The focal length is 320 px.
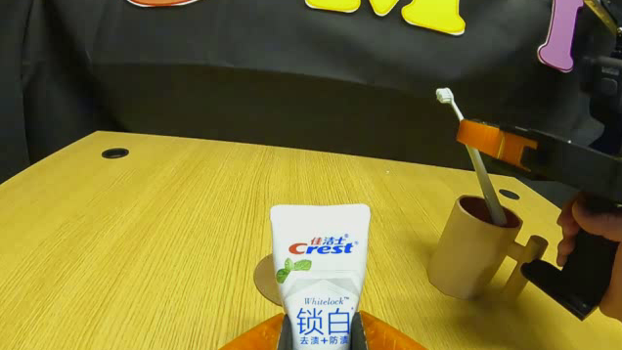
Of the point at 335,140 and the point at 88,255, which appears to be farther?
the point at 335,140

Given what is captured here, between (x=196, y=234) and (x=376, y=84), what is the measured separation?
0.47m

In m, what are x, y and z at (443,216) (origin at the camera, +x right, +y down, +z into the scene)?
(0.196, 0.068, 0.429)

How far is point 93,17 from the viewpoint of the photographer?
1.536 ft

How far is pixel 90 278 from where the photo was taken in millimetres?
211

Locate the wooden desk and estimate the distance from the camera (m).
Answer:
(93,272), 0.219 m

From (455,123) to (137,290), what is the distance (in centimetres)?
67.1

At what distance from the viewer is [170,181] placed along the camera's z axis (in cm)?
41.1

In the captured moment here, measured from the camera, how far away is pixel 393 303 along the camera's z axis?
25.3 centimetres

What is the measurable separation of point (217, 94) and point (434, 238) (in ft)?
1.56

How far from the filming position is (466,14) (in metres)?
0.53

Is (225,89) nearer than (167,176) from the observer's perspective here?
No

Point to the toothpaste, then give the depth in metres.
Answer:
(320, 321), 0.125 metres

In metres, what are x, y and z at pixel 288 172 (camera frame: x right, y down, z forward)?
(-0.037, -0.005, 0.504)

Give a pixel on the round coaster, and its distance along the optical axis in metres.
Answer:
[264,277], 0.265 metres

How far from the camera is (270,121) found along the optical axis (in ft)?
1.98

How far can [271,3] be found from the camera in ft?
1.70

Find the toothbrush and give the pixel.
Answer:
(473, 154)

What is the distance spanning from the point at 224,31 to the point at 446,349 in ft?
2.10

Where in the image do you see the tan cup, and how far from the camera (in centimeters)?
[467,257], 24.5 centimeters

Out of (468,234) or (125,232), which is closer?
(468,234)

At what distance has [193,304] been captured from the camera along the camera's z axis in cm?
21.7
